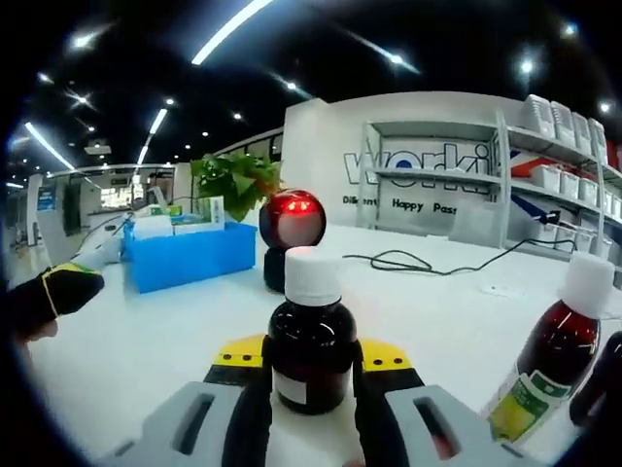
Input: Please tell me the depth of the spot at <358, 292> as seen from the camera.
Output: 0.286 m
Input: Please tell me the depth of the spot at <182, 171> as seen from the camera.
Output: 5.065 m
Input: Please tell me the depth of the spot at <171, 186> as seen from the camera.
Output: 4.865 m
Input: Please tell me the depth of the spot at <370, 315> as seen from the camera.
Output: 0.222 m
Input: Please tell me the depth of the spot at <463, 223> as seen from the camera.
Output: 1.366 m
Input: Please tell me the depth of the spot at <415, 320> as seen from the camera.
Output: 0.207 m
